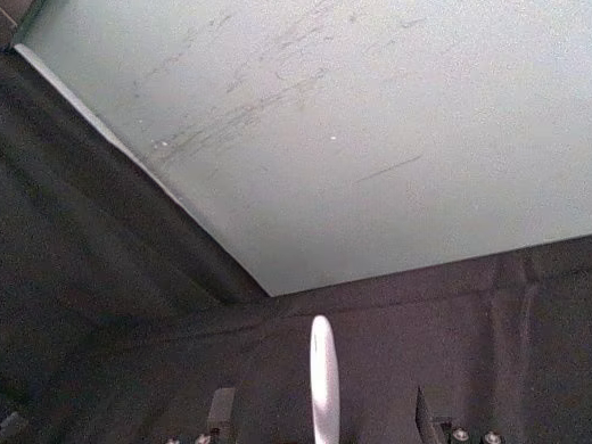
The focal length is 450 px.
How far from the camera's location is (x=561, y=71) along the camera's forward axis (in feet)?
1.81

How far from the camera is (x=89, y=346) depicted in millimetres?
867

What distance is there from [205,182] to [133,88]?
222mm

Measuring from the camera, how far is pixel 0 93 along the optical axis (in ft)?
2.67

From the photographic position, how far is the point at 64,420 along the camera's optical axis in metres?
0.69

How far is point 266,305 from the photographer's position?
21.65 inches

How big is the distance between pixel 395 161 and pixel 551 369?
478 mm

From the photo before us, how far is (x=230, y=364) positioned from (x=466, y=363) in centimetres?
27.8

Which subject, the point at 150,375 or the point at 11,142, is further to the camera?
the point at 11,142

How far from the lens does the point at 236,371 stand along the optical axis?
0.50 metres

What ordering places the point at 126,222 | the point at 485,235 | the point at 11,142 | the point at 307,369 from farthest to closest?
1. the point at 126,222
2. the point at 11,142
3. the point at 485,235
4. the point at 307,369

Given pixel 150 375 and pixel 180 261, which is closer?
pixel 150 375

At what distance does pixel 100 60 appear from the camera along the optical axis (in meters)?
0.79

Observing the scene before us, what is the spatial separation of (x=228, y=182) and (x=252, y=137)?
0.453 ft

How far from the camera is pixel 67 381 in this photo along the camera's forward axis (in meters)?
0.80

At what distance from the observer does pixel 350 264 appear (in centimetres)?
94.0

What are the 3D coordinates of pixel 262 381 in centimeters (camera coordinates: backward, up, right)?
(-45.7, -16.5, -3.5)

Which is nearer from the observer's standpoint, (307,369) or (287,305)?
(307,369)

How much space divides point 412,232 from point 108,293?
0.64 m

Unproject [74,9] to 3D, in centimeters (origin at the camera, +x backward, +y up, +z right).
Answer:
(-73.4, 34.6, -36.0)

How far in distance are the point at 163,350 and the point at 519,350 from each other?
495 millimetres

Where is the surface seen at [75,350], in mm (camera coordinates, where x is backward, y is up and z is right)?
(-901, -261, -449)

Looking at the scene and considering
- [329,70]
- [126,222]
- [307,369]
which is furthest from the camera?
[126,222]
